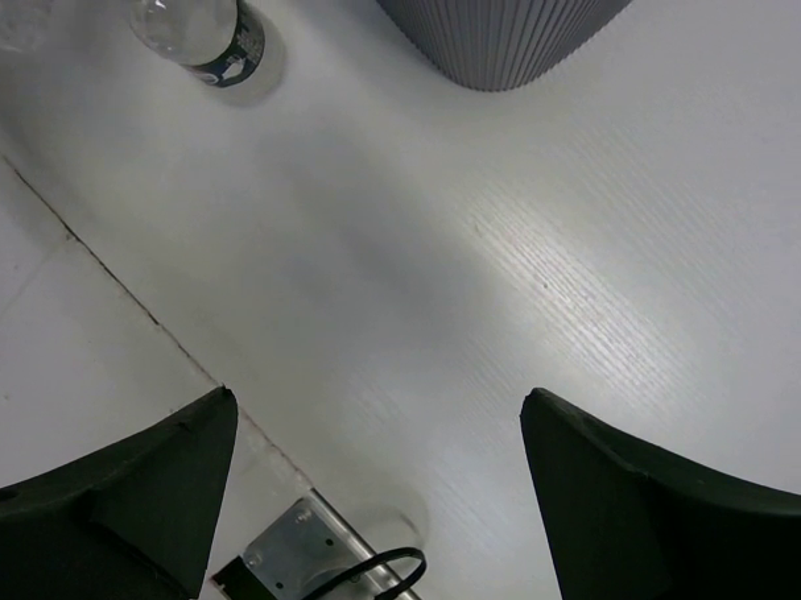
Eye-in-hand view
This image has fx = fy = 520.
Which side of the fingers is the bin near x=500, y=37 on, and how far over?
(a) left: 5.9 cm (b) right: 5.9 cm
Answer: b
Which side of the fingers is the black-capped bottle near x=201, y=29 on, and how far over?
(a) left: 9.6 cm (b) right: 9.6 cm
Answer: a
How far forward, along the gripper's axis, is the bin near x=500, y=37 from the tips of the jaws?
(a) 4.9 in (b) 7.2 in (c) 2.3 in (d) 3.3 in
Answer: b
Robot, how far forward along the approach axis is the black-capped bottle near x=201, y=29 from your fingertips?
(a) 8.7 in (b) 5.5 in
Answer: a
